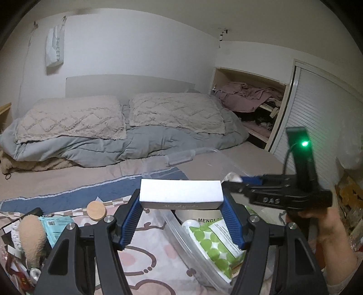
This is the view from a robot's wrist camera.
width of the long white box near 180,193?
(1) 4.0 cm
(2) 2.3 cm
(2) 2.3 cm
Tell me the distance from the viewpoint to the patterned cloth near 148,249.
(1) 31.9 cm
(2) 21.3 cm
(1) 31.9 cm
What's the distance from my viewpoint to the long white box near 180,193?
(1) 10.3 cm
(2) 22.4 cm
(3) 48.8 cm
(4) 106.3 cm
(1) 10.3 cm
